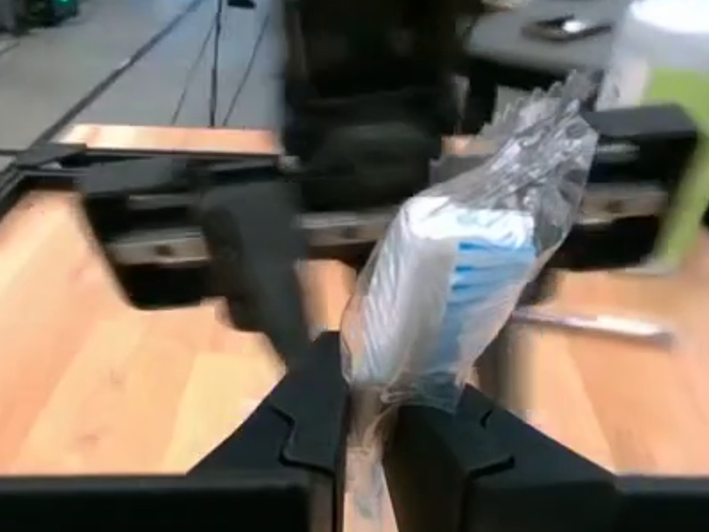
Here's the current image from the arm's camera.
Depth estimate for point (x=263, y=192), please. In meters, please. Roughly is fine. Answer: Approx. 0.16 meters
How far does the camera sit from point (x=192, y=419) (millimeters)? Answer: Approx. 378 millimeters
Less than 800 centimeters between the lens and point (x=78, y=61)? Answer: Yes
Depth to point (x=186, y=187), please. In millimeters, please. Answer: Approx. 169 millimeters
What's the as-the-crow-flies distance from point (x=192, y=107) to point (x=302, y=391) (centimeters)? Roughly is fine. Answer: Approx. 314 centimeters
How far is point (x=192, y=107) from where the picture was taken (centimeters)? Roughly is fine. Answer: Approx. 297 centimeters
